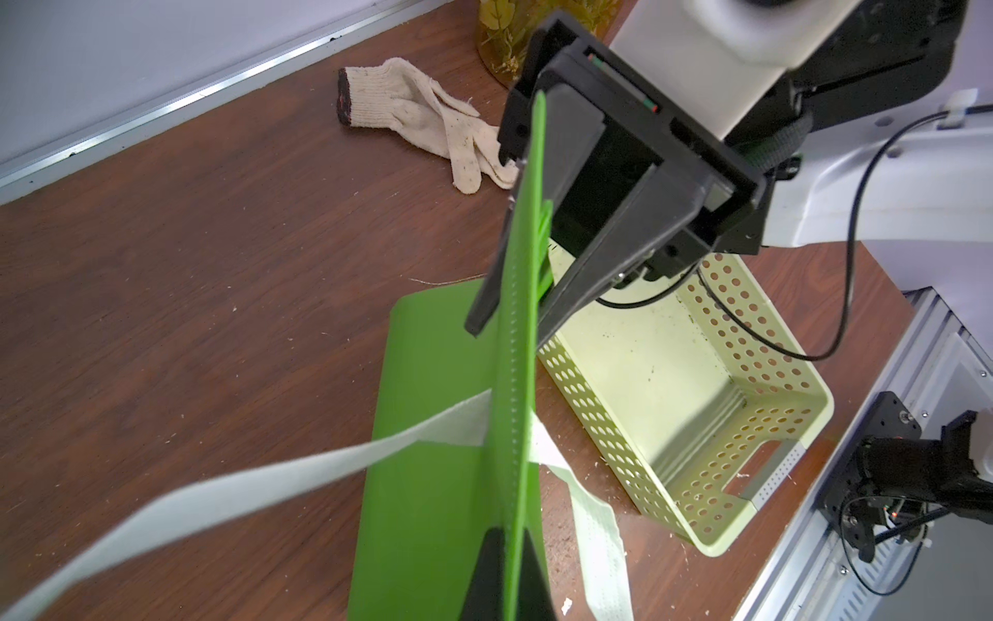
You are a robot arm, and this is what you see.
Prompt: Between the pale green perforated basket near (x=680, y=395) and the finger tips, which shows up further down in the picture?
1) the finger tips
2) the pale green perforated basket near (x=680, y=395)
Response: 1

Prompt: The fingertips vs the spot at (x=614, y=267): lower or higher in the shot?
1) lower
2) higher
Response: 1

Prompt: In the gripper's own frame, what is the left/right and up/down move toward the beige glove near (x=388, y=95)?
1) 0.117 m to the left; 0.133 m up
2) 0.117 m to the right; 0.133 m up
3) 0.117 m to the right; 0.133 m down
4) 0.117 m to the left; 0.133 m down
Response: 1

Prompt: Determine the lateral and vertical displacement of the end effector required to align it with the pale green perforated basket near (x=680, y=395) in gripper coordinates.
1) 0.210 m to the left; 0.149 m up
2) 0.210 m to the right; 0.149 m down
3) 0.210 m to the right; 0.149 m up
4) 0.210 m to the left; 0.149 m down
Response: 2

